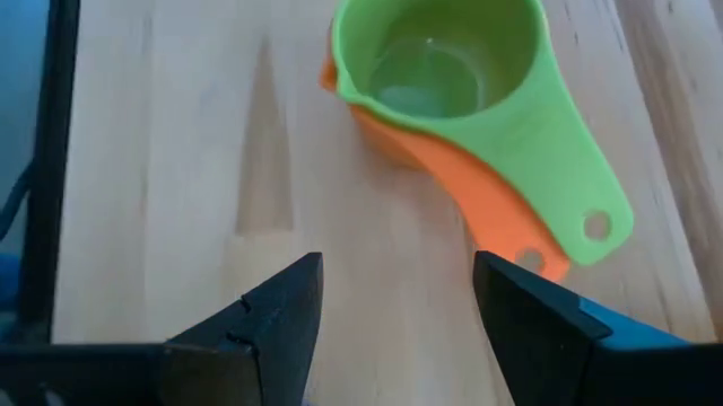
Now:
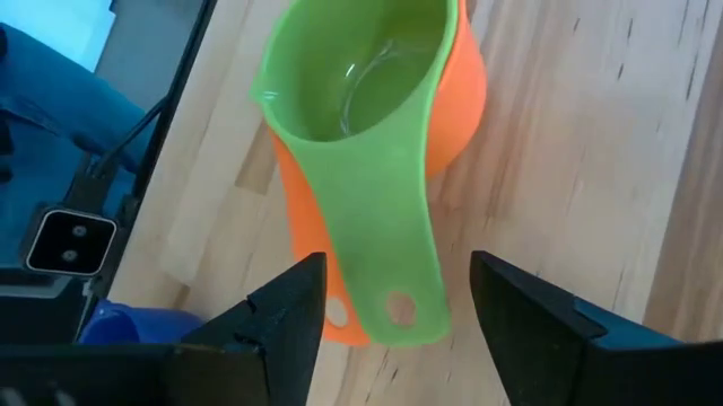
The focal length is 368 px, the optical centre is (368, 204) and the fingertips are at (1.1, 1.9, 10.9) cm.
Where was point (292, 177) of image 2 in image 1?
[450, 161]
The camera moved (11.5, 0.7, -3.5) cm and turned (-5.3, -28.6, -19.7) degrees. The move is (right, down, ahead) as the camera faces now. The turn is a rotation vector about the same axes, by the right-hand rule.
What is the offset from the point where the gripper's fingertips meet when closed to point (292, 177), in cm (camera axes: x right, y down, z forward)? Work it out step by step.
In image 1: (450, 161)
Lens distortion: small
Without the rotation = (450, 161) rotated by (5.3, 28.6, 19.7) degrees = (711, 186)
Parallax in x = 711 - 292 = 419 px
Pixels from centre = 711 - 368 = 343 px
Depth = (focal length × move right - pixels from centre × move ahead) / parallax = (368 × 11.5 - 343 × (-3.5)) / 419 = (4232 - (-1200.5)) / 419 = 5432.5 / 419 = 13.0 cm
Right of the camera = (x - centre x) × depth / focal length = (292 - 368) × 13.0 / 368 = -2.7 cm
Down from the camera = (y - centre y) × depth / focal length = (177 - 204) × 13.0 / 368 = -1.0 cm
Offset = (right, down, depth) - fingertips = (-2.7, -1.0, 13.0) - (1.1, 1.9, 10.9) = (-3.8, -2.9, 2.1) cm
Between the fingers? no
